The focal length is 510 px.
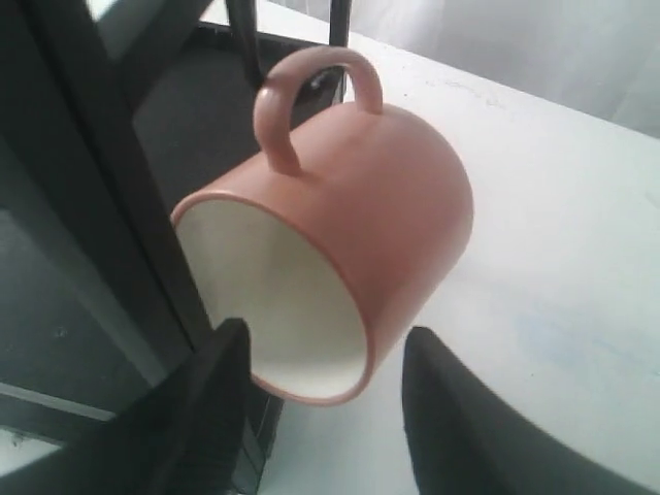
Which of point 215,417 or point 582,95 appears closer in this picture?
point 215,417

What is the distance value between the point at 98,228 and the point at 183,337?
0.171 ft

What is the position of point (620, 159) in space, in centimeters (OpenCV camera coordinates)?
(29.0, -6.7, 51.1)

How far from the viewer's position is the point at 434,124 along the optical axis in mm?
540

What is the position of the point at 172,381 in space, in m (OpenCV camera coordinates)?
(-0.027, 0.026, 0.087)

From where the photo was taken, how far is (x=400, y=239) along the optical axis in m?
0.164

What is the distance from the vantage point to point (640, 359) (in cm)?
39.2

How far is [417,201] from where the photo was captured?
0.568 feet

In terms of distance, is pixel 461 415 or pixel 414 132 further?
pixel 414 132

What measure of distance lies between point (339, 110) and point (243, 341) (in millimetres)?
116

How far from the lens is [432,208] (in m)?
0.178

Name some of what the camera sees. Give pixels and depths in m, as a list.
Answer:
- pink mug [362, 218]: 0.157 m

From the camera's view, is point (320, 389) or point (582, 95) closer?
point (320, 389)

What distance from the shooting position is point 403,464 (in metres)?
0.347

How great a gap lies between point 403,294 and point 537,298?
11.74 inches

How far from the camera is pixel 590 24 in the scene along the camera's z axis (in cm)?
57.1

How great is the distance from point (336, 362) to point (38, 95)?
128 mm

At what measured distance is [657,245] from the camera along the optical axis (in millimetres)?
451
